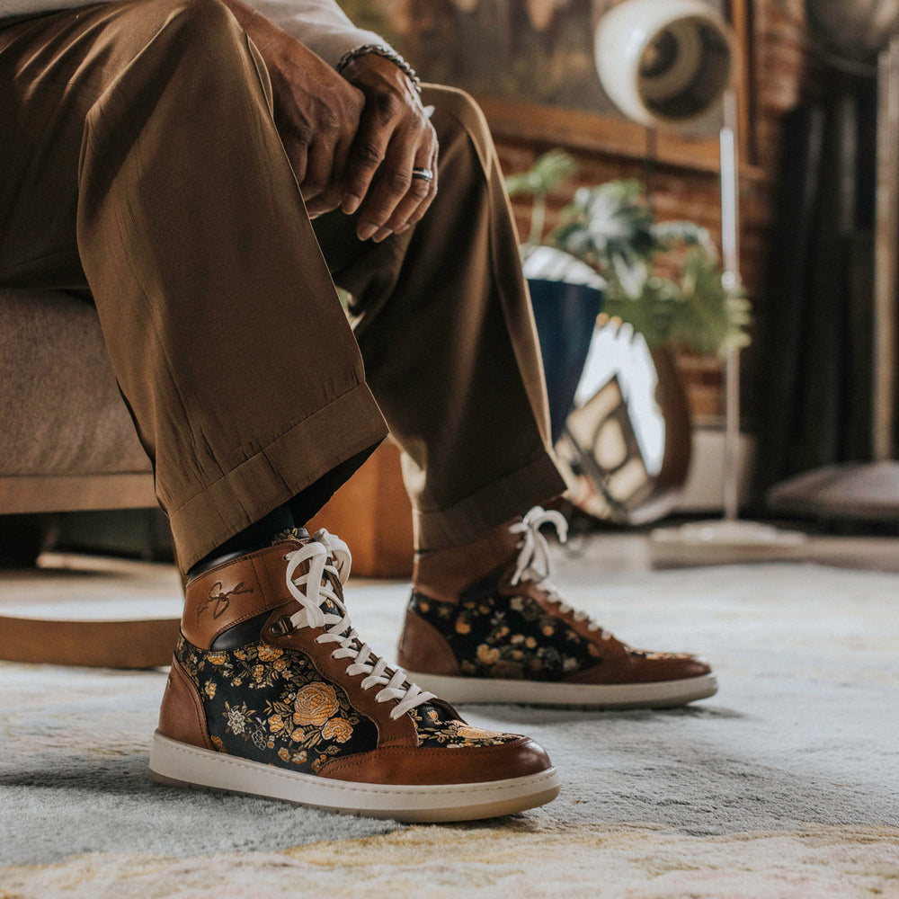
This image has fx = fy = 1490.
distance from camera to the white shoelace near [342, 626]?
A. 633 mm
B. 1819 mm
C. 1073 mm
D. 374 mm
C

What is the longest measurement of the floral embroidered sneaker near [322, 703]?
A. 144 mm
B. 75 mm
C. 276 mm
C

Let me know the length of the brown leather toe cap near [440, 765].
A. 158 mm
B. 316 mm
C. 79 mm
A

